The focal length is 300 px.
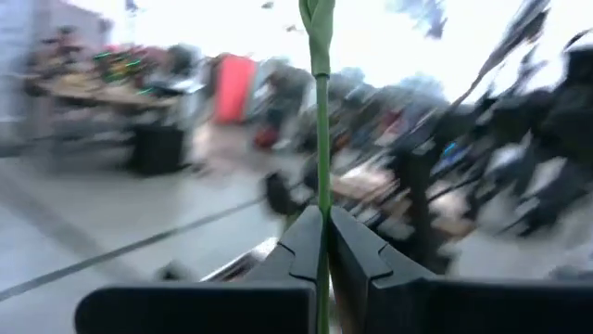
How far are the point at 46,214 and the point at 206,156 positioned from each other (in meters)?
2.516

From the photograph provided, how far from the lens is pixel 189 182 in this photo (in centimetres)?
344.9

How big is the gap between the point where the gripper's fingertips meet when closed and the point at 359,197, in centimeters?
147.8

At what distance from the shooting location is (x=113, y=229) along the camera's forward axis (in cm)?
222.0

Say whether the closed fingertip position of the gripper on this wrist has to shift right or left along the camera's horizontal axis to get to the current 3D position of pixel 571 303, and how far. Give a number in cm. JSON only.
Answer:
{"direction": "right", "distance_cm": 2.2}

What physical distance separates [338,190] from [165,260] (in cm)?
131.7

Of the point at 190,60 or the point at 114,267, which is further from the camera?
the point at 190,60

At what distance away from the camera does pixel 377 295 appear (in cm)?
5.7

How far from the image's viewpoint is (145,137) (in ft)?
10.149

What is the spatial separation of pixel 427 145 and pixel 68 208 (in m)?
2.743

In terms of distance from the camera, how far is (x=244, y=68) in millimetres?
5254

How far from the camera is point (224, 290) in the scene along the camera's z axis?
1.34 inches

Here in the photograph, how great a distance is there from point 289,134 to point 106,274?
13.717 ft

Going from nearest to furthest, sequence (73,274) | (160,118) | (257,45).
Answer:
(73,274), (160,118), (257,45)

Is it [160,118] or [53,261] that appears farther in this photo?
[160,118]

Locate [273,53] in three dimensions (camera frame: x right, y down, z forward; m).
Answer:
(-0.429, -2.019, 5.218)

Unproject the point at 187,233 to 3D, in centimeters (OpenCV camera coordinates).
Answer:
(-89.8, 51.8, 242.5)

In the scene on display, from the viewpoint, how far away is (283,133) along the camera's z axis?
5616 millimetres

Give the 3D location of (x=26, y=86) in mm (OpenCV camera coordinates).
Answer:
(-2585, -784, 2820)

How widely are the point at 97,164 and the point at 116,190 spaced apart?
727 mm

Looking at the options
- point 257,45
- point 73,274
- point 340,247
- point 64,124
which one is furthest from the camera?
point 257,45

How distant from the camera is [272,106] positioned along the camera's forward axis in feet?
17.984

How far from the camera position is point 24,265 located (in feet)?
5.512

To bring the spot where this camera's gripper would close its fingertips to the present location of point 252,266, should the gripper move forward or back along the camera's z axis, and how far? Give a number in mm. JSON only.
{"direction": "forward", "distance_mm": 557}

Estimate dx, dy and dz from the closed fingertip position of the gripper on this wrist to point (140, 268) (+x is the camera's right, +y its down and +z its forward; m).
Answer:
(-1.018, 0.613, 1.789)

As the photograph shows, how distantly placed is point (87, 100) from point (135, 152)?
64.9 cm

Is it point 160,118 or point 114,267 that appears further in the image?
point 160,118
